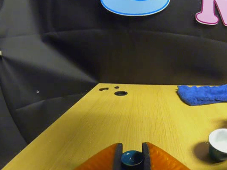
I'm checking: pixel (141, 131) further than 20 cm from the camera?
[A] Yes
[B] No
A
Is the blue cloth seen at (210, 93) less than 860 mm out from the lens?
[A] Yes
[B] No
A
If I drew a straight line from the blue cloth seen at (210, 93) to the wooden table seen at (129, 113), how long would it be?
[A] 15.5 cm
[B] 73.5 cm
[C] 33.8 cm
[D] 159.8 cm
C
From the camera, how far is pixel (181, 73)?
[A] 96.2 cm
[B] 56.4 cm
B
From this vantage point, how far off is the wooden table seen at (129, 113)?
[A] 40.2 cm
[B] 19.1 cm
A
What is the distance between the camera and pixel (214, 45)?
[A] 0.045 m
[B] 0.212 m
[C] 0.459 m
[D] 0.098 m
C
